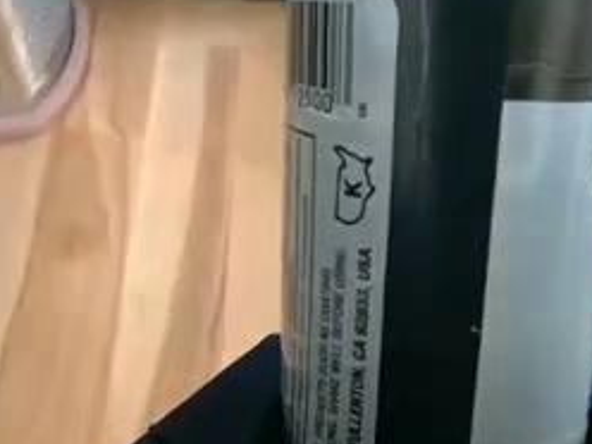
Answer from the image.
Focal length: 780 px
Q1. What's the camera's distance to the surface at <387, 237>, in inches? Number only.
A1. 2.6

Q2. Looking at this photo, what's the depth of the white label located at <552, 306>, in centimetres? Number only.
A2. 6.7

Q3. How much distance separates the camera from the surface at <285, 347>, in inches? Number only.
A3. 3.2

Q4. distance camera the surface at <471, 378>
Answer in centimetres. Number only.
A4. 6.8

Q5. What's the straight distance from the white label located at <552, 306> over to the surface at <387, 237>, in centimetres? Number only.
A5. 1.6

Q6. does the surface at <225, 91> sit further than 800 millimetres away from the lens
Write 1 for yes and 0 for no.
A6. 0

